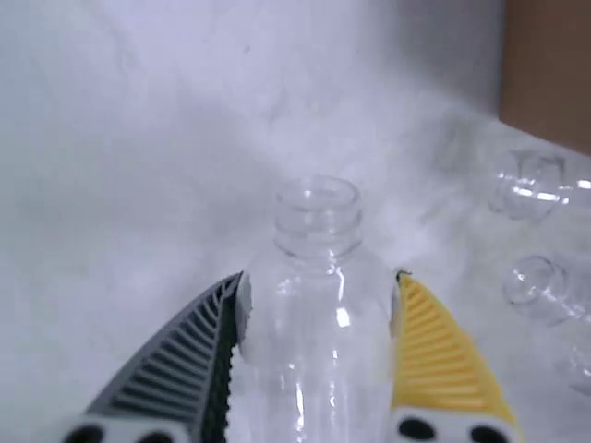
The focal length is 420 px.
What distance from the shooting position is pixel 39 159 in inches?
5.41

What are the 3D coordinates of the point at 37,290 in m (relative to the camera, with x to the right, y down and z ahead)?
(-0.094, 0.027, 0.158)

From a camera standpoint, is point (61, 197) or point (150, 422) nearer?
point (150, 422)

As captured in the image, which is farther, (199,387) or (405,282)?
(405,282)

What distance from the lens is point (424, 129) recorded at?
0.438 feet

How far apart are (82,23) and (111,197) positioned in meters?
0.054

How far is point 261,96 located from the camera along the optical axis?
129mm

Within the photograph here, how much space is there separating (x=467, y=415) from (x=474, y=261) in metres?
0.086

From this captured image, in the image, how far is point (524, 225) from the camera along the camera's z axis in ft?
0.475

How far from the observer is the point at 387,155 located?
0.449ft

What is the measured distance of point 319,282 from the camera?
134mm

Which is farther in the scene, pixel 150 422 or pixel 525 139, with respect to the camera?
pixel 525 139

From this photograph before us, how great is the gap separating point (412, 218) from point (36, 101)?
0.127 metres

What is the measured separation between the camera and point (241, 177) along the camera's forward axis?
14.0cm

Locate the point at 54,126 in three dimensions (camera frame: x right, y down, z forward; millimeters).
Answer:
(-74, -29, 133)

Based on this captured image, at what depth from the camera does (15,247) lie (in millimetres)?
151

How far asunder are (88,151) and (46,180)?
0.019 meters

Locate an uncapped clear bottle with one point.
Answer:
(319, 319)
